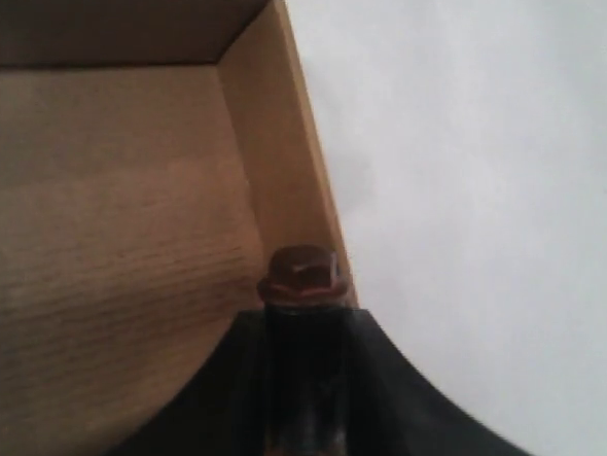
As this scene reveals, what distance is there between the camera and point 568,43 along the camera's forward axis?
0.32 metres

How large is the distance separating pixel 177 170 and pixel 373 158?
0.09 metres

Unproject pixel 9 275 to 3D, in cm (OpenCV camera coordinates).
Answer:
(-8.8, 1.4, 15.1)

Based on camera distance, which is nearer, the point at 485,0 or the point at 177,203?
the point at 177,203

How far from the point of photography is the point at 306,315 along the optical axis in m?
0.10

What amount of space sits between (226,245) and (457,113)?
14.7cm

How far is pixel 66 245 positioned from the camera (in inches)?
6.28

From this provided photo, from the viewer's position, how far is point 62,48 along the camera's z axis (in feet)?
0.51

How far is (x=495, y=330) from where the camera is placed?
25.1cm

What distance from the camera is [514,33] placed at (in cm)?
29.3

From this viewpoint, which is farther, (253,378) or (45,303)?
(45,303)

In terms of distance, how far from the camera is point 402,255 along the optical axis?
0.23 meters

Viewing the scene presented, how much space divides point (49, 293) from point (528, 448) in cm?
22.5

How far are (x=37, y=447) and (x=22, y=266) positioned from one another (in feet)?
0.17

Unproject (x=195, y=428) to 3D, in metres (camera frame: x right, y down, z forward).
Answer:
(-0.015, 0.028, 0.071)

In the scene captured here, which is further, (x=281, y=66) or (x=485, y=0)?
(x=485, y=0)

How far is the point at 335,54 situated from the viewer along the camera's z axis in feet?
0.75

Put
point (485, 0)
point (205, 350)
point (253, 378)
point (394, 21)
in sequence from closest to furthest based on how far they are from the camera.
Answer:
point (253, 378) → point (205, 350) → point (394, 21) → point (485, 0)

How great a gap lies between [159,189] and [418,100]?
0.14 m

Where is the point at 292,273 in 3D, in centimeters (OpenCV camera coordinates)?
(-0.2, 1.0, 10.8)

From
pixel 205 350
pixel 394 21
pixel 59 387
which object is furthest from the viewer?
pixel 394 21

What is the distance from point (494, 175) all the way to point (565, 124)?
7.4 cm

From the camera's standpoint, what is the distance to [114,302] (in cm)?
16.4
